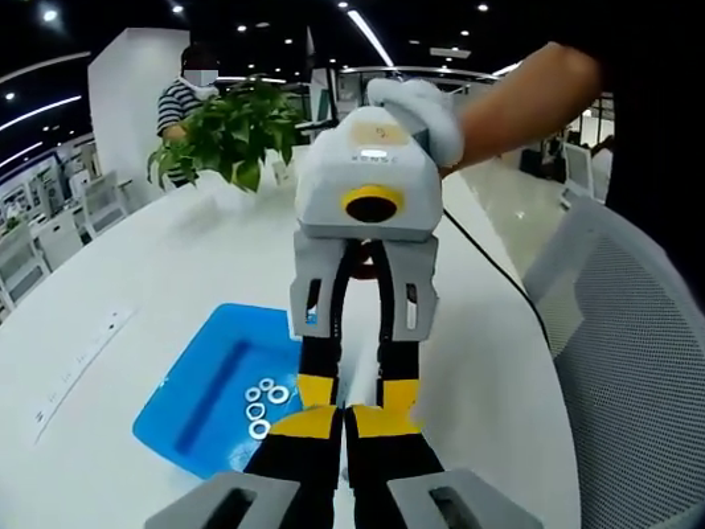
the surface at (x=394, y=302) vs the surface at (x=283, y=93) farther - the surface at (x=283, y=93)
dist the surface at (x=283, y=93) to the surface at (x=394, y=302) - 66 cm
the surface at (x=360, y=177) distance from lens - 11 cm
depth reading for the surface at (x=491, y=179) - 386 cm
the surface at (x=173, y=279) depth estimate - 41 cm
the surface at (x=417, y=234) depth - 15 cm
estimated depth of the surface at (x=146, y=472) - 14 cm
